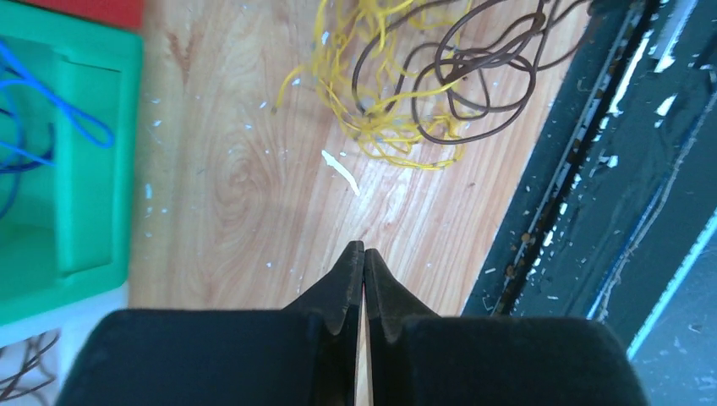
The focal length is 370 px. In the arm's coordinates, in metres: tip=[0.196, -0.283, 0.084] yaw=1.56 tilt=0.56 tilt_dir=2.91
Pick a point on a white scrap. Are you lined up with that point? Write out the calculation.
White scrap: at (332, 162)
Going straight down, the gripper lands at: (348, 198)
Error right in the image ≈ -0.009 m
Error up in the image ≈ 0.023 m
Image right, in the arm's axes = (cos(yaw), sin(yaw)) = (cos(1.56), sin(1.56)) = (0.011, 1.000)
Image up, in the arm's axes = (-sin(yaw), cos(yaw)) = (-1.000, 0.011)
Move = error right × image right + error up × image up = -0.009 × (0.011, 1.000) + 0.023 × (-1.000, 0.011) = (-0.023, -0.009) m
New position = tip + move = (0.196, -0.283) + (-0.023, -0.009) = (0.173, -0.292) m
Distance to move = √((-0.023)² + (-0.009)²) = 0.025 m
Lined up (within 0.02 m)? 0.025 ≥ 0.02, so no
